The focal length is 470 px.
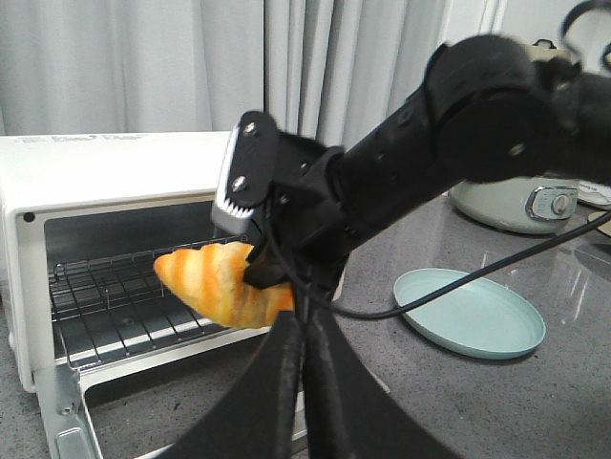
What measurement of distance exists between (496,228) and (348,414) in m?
1.000

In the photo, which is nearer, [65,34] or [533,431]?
[533,431]

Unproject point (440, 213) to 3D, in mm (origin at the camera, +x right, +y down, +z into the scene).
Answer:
(298, 7, 1045)

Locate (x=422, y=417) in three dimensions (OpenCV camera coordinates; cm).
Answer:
(11.8, 21.0, 48.2)

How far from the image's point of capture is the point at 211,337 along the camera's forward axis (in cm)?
49.2

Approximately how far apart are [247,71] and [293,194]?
52.9 centimetres

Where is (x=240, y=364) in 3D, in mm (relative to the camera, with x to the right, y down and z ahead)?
(-71, 167, 512)

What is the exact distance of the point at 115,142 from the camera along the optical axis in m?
0.533

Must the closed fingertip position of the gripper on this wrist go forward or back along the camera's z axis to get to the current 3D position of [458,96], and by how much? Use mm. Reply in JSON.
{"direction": "forward", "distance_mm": 120}

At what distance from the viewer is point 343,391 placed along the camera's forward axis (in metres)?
0.077

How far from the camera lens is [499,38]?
0.808 ft

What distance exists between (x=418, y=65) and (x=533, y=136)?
2.641 feet

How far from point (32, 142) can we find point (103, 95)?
0.621ft

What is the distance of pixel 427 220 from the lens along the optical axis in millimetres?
993

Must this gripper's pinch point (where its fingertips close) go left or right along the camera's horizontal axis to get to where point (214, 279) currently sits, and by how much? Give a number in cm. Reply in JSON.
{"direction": "left", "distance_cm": 7.3}

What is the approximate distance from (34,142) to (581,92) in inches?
19.32

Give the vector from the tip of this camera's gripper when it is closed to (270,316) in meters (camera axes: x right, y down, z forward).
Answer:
(-0.028, 0.053, 0.267)

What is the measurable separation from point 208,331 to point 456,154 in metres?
0.346

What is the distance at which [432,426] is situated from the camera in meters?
0.472

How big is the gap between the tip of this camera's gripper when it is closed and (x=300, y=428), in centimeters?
2.3

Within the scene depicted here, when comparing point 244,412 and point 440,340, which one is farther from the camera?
point 440,340

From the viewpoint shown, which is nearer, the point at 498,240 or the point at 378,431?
the point at 378,431

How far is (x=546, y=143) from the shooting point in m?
0.228

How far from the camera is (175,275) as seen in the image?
38.5 centimetres

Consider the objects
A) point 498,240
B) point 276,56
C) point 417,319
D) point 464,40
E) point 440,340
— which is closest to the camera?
point 464,40

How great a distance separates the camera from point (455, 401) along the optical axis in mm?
510

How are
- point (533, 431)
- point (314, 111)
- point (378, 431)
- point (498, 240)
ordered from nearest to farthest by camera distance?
point (378, 431) → point (533, 431) → point (314, 111) → point (498, 240)
